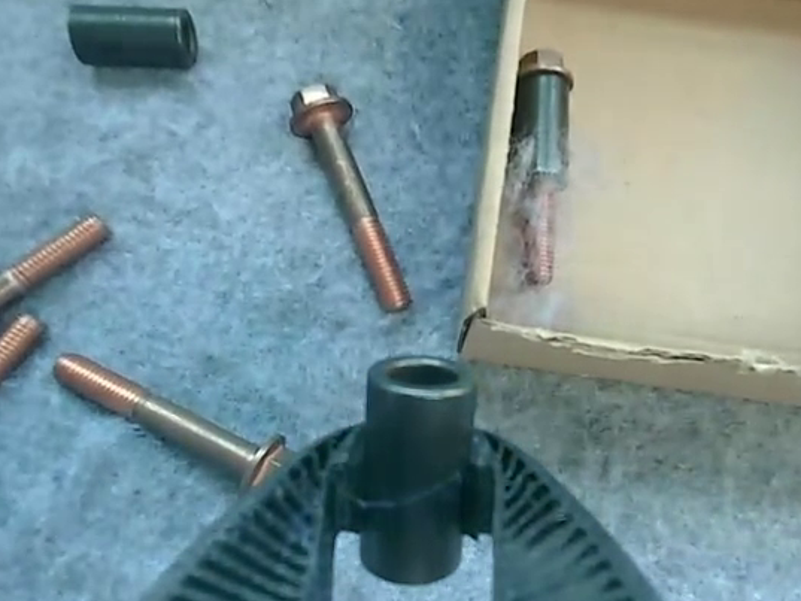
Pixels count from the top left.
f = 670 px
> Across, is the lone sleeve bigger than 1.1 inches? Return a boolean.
False
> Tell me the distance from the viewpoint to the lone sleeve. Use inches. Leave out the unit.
8
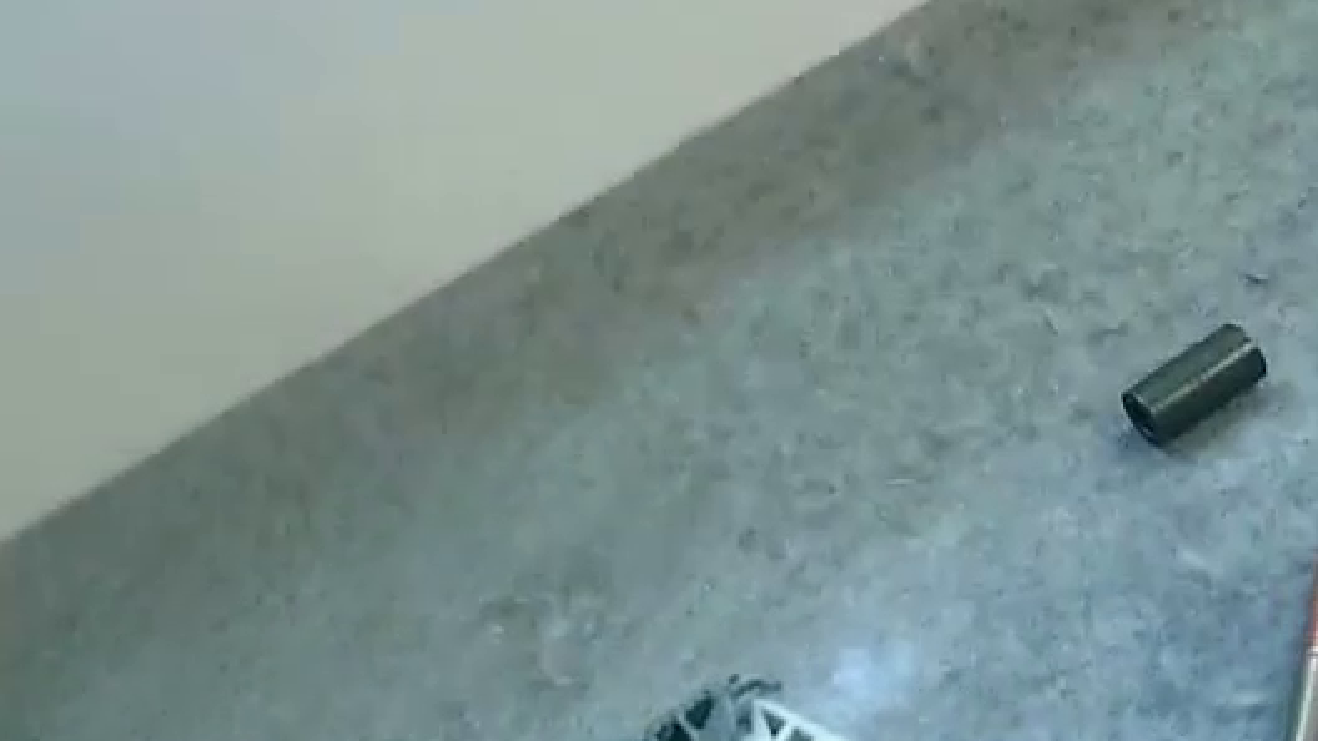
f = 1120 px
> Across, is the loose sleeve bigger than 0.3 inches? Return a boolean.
True
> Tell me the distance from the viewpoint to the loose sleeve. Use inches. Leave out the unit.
12
